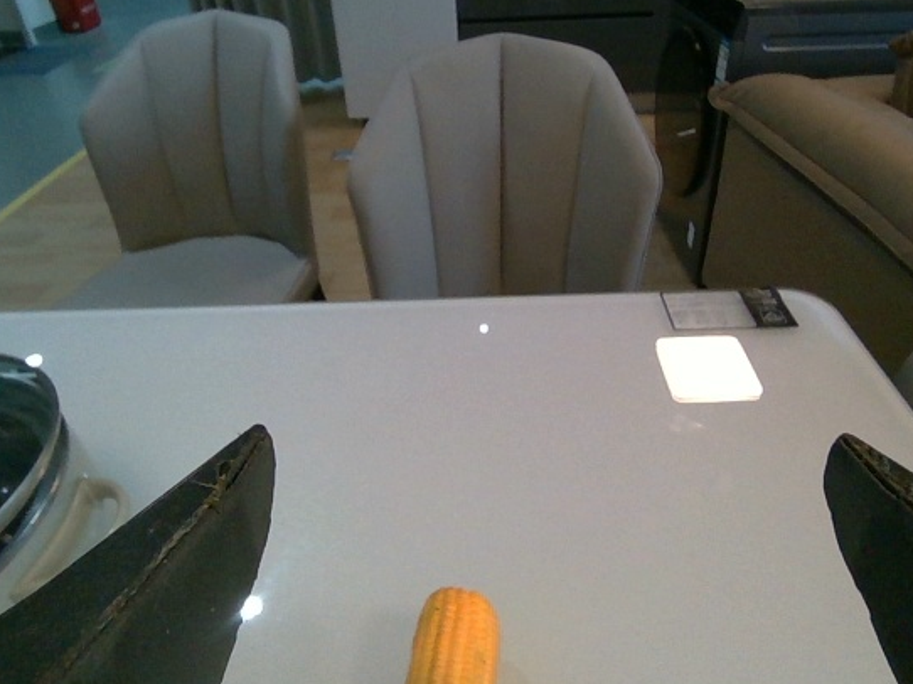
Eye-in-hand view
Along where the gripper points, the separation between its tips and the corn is 14.5 centimetres.
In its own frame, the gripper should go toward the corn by 3.0 centimetres to the left and 27.5 centimetres down.
